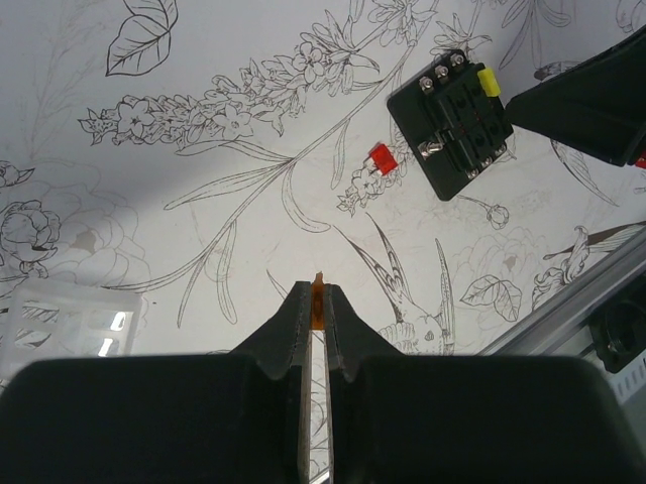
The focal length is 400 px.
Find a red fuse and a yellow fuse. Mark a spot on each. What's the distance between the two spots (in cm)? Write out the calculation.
Red fuse: pixel (385, 161), depth ≈ 27.1 cm
Yellow fuse: pixel (488, 80), depth ≈ 26.2 cm
Offset across the image ≈ 8.6 cm
Depth offset = 27.1 - 26.2 = 0.9 cm
Distance = √(offset across the image² + depth offset²) = √(8.6² + 0.9²) = 8.6 cm
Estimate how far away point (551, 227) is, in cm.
34.1
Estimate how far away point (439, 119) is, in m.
0.271
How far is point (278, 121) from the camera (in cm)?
24.5
